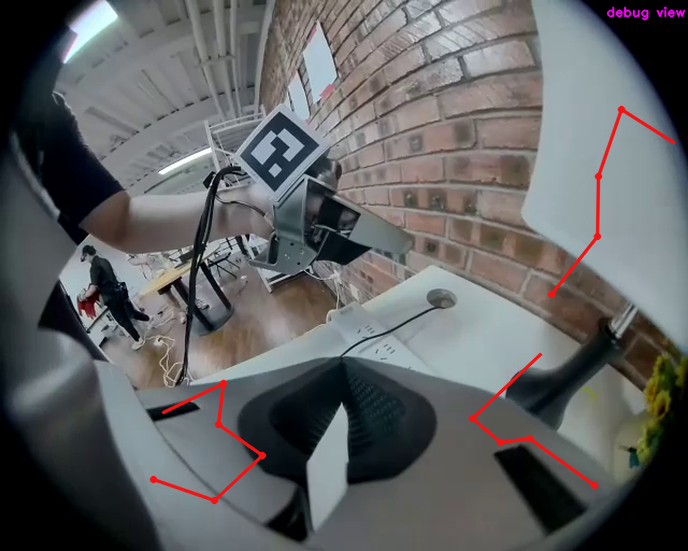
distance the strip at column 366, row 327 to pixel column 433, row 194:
30.9 centimetres
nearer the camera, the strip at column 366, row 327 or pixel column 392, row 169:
The strip at column 366, row 327
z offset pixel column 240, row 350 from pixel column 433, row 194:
86.0 centimetres
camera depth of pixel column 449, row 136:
21.1 centimetres
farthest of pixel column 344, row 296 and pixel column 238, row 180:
Pixel column 238, row 180
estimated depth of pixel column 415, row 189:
34.3 centimetres
